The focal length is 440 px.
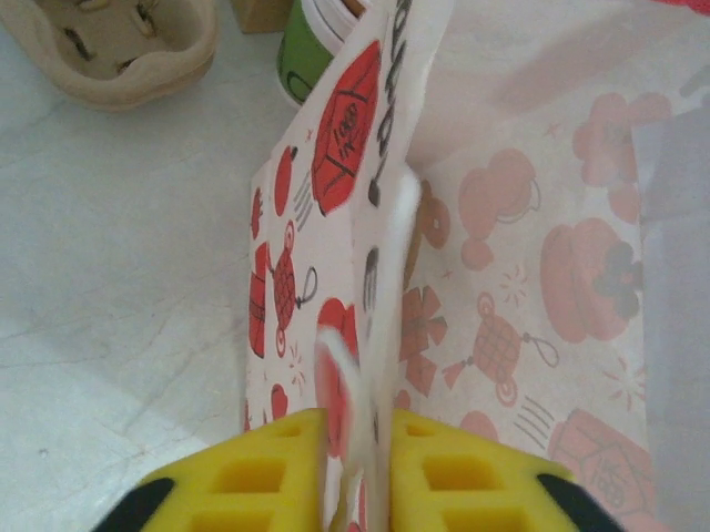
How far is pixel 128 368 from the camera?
0.280 meters

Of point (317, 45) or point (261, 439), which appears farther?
point (317, 45)

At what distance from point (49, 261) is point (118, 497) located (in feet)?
0.506

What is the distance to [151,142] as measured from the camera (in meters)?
0.296

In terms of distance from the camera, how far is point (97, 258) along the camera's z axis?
277mm

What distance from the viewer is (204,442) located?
0.970 feet

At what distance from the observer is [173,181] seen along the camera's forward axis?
0.986 ft

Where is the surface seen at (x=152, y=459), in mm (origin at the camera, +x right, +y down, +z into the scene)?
(-128, 125, 282)

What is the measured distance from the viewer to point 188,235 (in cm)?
30.2

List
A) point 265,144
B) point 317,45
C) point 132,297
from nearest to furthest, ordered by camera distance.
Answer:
point 317,45, point 132,297, point 265,144

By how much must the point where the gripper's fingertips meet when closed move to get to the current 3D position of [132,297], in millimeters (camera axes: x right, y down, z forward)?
(-143, -15, 192)

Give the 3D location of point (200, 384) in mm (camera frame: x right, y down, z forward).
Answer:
(-102, 80, 298)

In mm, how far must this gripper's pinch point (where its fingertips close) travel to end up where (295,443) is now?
22

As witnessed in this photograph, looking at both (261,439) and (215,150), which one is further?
(215,150)

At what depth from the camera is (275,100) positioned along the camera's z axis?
0.336m

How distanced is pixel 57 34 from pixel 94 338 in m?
0.176

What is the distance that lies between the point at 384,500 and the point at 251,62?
1.092ft

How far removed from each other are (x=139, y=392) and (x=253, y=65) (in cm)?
24.9

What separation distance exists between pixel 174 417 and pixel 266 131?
8.47 inches

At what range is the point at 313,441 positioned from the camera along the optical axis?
74 mm

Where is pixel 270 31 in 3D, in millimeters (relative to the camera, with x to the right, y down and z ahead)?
(-61, -183, 336)

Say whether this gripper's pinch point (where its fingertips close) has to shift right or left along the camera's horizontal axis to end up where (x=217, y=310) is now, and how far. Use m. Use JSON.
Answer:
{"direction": "left", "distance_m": 0.093}

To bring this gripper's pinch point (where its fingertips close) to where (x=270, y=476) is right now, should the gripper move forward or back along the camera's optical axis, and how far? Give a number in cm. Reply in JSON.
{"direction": "back", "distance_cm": 2.2}

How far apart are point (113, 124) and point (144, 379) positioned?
17.0 centimetres

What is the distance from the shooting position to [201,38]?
0.259m

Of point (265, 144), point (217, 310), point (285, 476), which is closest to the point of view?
point (285, 476)

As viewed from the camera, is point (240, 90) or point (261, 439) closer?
point (261, 439)
